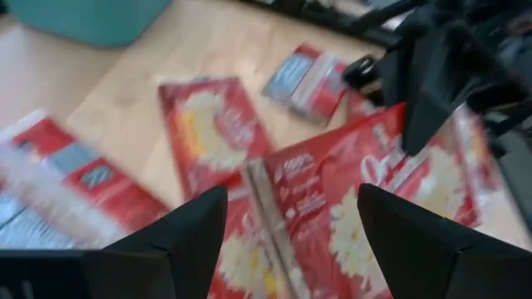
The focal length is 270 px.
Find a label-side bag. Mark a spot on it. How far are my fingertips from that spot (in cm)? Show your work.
Where the fingertips would meet: pixel (293, 199), depth ≈ 11.0 cm
Label-side bag: pixel (217, 133), depth ≈ 30.6 cm
Ahead = object depth − fingertip depth = 30.6 − 11.0 = 19.6 cm
Right of the fingertips ≈ -6.8 cm
Down from the fingertips ≈ -4.1 cm
Straight-line distance = √(ahead² + right² + down²) = √(19.6² + (-6.8)² + (-4.1)²) = 21.1 cm
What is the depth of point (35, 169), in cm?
23.4
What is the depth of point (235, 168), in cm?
28.8
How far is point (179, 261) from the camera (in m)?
0.064
